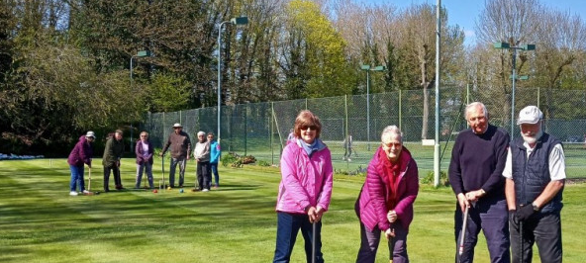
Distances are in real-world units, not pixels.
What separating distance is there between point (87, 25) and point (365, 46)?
25442mm

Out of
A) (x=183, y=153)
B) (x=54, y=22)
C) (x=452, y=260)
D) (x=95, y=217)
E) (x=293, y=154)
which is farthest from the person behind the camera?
(x=54, y=22)

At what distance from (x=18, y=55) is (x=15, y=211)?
3100 centimetres

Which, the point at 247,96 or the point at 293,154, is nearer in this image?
the point at 293,154

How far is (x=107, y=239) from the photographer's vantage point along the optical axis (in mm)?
10889

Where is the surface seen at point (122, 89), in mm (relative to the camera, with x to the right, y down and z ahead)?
(-9836, -2418, 43889)

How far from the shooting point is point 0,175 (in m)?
26.5

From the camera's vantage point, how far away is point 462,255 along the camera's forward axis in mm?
6759

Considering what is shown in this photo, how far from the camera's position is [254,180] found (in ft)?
77.9

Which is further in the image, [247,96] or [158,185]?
[247,96]

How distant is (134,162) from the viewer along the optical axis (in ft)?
118

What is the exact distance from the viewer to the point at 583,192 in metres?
18.0

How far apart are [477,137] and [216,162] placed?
44.3 feet

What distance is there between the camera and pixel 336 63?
64076mm

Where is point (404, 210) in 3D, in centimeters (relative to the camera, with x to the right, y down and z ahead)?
(100, 71, 661)

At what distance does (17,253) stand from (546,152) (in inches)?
272

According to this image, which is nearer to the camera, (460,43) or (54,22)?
(54,22)

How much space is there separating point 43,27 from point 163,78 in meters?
8.37

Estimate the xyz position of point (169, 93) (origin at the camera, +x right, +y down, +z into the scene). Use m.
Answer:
(-7.85, -2.43, 48.32)

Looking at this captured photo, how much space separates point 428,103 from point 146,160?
16699 mm

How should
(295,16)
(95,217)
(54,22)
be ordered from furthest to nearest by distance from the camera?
(295,16) > (54,22) > (95,217)

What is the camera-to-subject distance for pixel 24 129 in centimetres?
4465

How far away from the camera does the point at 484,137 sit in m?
6.67
